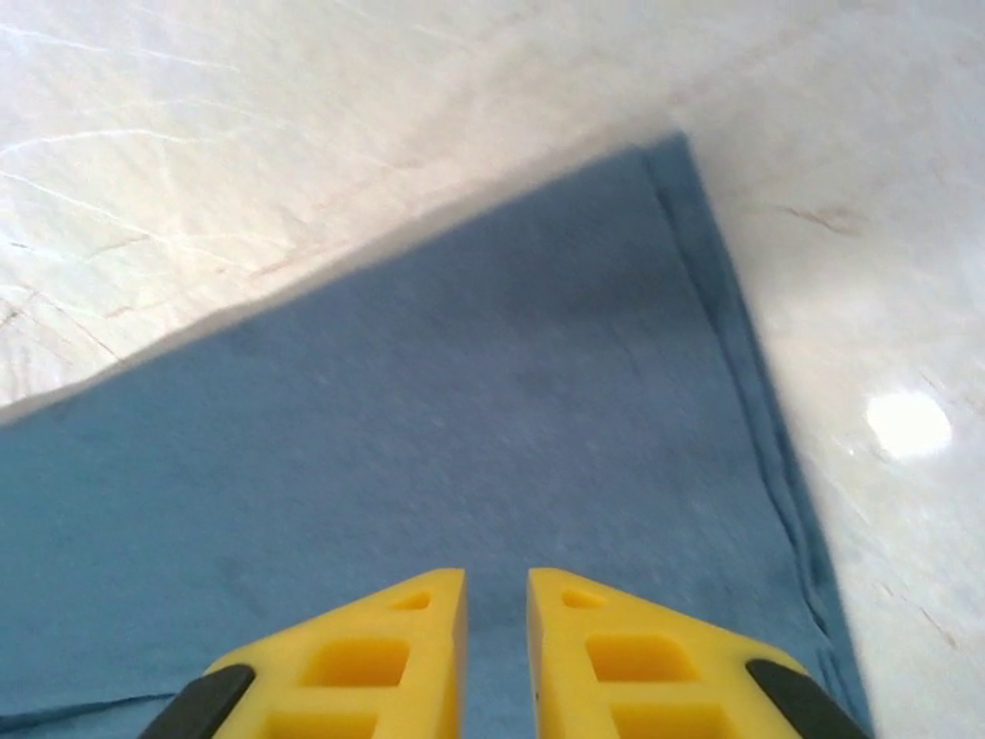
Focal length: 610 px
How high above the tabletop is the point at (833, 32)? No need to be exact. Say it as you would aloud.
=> zero millimetres
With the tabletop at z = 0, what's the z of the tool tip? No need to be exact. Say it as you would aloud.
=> sixty-one millimetres
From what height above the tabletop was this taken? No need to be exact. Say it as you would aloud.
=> one hundred thirty-three millimetres
